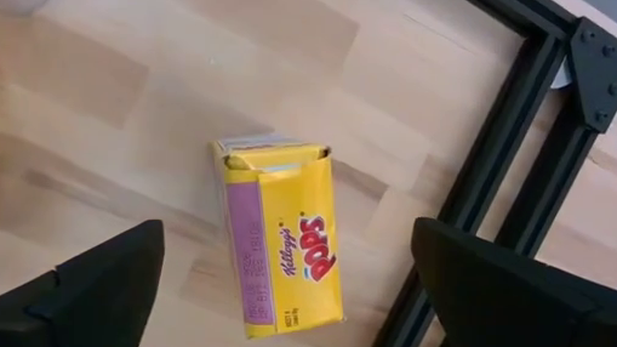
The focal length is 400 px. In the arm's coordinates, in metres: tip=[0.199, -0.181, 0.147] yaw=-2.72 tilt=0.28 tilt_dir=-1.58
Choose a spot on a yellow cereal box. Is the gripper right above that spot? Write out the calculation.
Yellow cereal box: pixel (272, 168)
Going straight down, the gripper lands at: (279, 218)
Gap right in the image ≈ -0.002 m
Gap up in the image ≈ 0.017 m
Image right, in the arm's axes = (cos(yaw), sin(yaw)) = (cos(-2.72), sin(-2.72)) = (-0.912, -0.409)
Image up, in the arm's axes = (-sin(yaw), cos(yaw)) = (0.409, -0.912)
Move = gap right × image right + gap up × image up = -0.002 × (-0.912, -0.409) + 0.017 × (0.409, -0.912) = (0.009, -0.015) m
Goal = tip + move = (0.199, -0.181) + (0.009, -0.015) = (0.208, -0.196) m
Length of the move = √(0.009² + (-0.015)²) = 0.017 m
Lined up (within 0.02 m)? 0.017 < 0.02, so yes
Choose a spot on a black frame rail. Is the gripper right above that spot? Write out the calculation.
Black frame rail: pixel (563, 35)
Going straight down, the gripper lands at: (279, 218)
Gap right in the image ≈ 0.218 m
Gap up in the image ≈ 0.096 m
Image right, in the arm's axes = (cos(yaw), sin(yaw)) = (cos(-2.72), sin(-2.72)) = (-0.912, -0.409)
Image up, in the arm's axes = (-sin(yaw), cos(yaw)) = (0.409, -0.912)
Move = gap right × image right + gap up × image up = 0.218 × (-0.912, -0.409) + 0.096 × (0.409, -0.912) = (-0.160, -0.177) m
Goal = tip + move = (0.199, -0.181) + (-0.160, -0.177) = (0.039, -0.358) m
Length of the move = √((-0.160)² + (-0.177)²) = 0.239 m
Lined up (within 0.02 m)? 0.239 ≥ 0.02, so no
